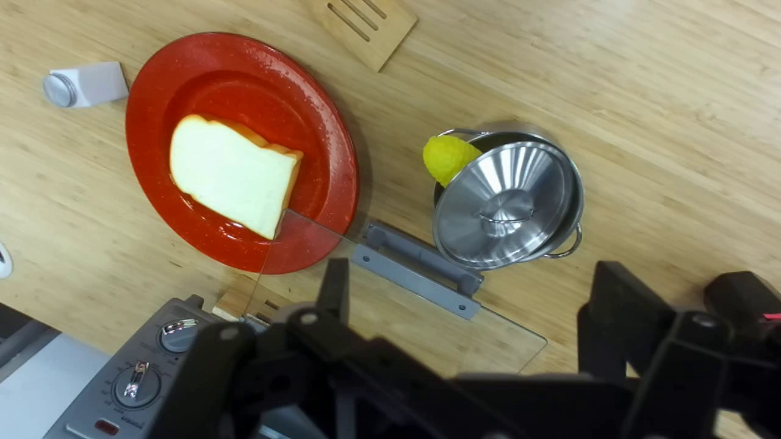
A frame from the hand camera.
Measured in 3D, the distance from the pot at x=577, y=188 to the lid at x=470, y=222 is 3.6 inches.
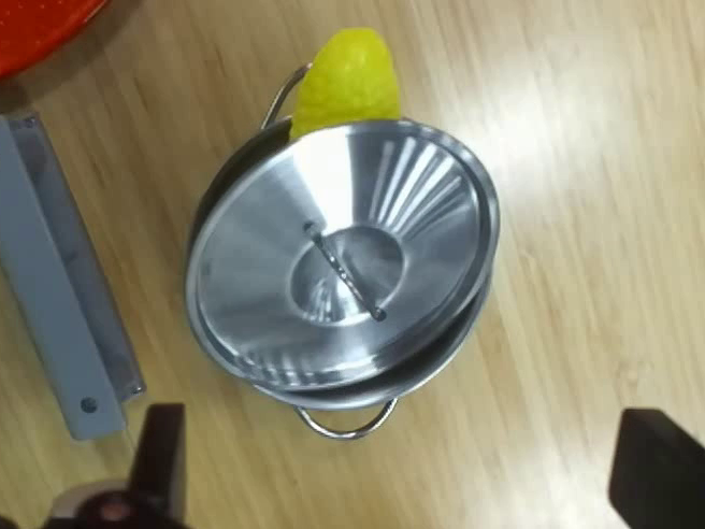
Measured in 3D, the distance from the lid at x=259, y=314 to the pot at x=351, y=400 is 2.3 inches.
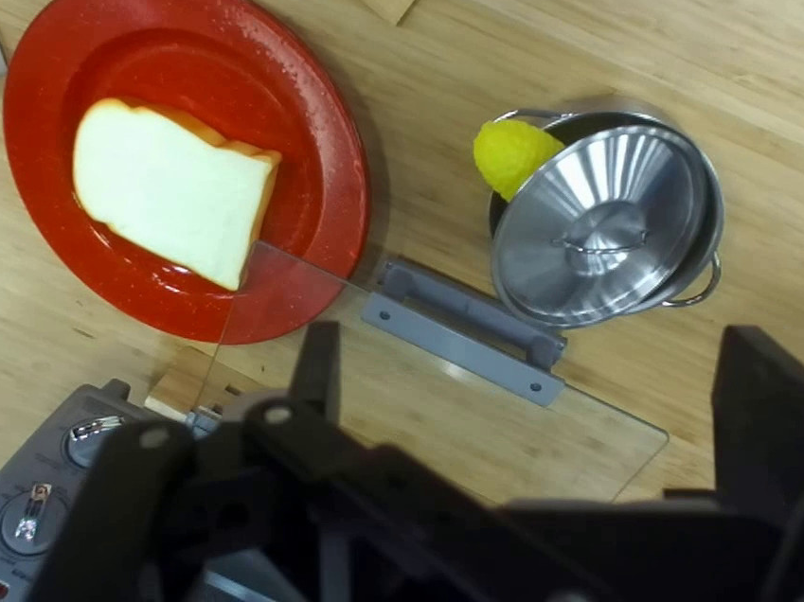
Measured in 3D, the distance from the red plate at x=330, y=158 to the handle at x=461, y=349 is 5.7 inches.
